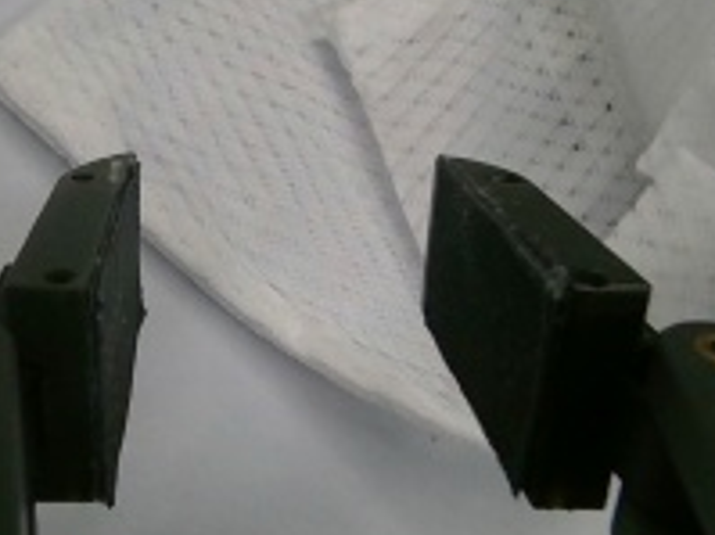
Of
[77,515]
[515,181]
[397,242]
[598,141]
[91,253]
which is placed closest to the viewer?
[91,253]

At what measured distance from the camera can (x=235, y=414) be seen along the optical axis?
0.15 meters

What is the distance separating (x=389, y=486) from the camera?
0.16 meters

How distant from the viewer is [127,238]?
94 mm

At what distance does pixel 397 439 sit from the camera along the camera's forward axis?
0.17 metres

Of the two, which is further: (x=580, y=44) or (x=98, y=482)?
(x=580, y=44)

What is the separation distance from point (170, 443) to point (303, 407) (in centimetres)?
2.8

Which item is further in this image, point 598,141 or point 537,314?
point 598,141

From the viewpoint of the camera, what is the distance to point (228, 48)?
0.18m

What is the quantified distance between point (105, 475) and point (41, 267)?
0.02 meters

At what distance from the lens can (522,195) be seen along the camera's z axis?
96 mm

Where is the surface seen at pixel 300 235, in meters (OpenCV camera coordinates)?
(-0.013, -0.007, 0.170)

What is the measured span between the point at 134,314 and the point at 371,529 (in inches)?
3.15

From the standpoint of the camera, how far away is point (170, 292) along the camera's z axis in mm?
151

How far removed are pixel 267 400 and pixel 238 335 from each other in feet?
0.04

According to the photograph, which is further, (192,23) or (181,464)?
(192,23)

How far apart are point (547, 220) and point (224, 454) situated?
0.08m

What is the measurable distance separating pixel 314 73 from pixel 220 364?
76 millimetres

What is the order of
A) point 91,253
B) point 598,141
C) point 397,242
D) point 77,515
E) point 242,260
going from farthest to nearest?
point 598,141
point 397,242
point 242,260
point 77,515
point 91,253

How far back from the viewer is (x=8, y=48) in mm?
149

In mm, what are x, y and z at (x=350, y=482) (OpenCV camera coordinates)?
(-2, 42, 157)

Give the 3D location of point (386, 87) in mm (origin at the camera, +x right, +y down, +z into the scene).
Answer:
(7, -44, 195)

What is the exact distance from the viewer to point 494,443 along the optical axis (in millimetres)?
91
